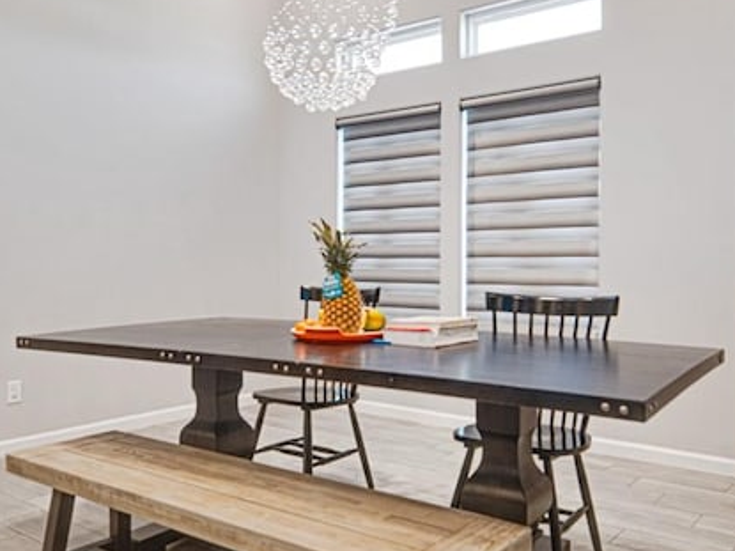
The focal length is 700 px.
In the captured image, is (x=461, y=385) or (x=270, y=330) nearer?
(x=461, y=385)

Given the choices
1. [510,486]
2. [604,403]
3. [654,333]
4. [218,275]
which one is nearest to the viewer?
[604,403]

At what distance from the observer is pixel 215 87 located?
188 inches

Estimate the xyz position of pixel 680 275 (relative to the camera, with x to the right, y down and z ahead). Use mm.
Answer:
(1595, -1, 3509)

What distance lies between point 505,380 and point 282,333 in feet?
4.07

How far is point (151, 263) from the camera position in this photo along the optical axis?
4.42 meters

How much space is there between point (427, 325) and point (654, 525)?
1333 millimetres

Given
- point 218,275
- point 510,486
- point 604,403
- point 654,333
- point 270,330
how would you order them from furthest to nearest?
point 218,275
point 654,333
point 270,330
point 510,486
point 604,403

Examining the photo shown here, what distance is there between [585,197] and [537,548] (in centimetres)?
219

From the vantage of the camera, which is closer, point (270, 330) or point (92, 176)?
point (270, 330)

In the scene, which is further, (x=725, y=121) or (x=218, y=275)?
(x=218, y=275)

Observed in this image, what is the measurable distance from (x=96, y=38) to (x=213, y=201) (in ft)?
4.05

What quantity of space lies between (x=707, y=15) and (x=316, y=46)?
1.93 metres

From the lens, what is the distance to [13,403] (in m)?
3.79

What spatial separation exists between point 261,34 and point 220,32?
375mm

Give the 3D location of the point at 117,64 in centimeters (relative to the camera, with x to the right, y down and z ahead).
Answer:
(-152, -128, 424)

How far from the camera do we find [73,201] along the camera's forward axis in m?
4.02

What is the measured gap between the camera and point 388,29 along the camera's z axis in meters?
3.28

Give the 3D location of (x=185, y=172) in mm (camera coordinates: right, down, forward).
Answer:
(-1203, -679, 4601)

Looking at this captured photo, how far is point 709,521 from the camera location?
2.79 meters

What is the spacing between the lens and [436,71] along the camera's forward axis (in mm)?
4370

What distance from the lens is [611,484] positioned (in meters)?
3.26

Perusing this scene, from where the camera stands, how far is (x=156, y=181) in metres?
4.44
